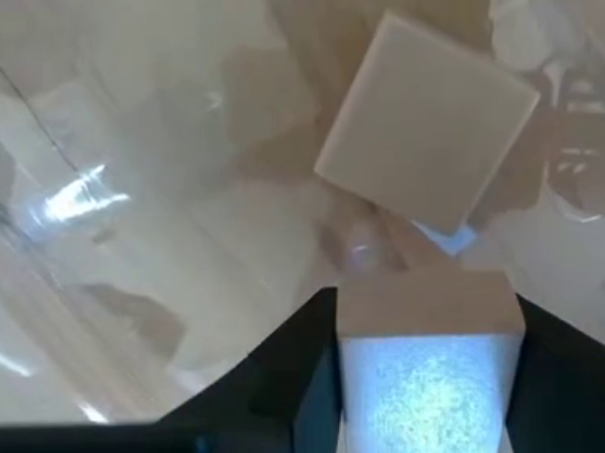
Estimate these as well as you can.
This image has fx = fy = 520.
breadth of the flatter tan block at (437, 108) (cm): 3
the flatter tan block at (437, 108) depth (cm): 10
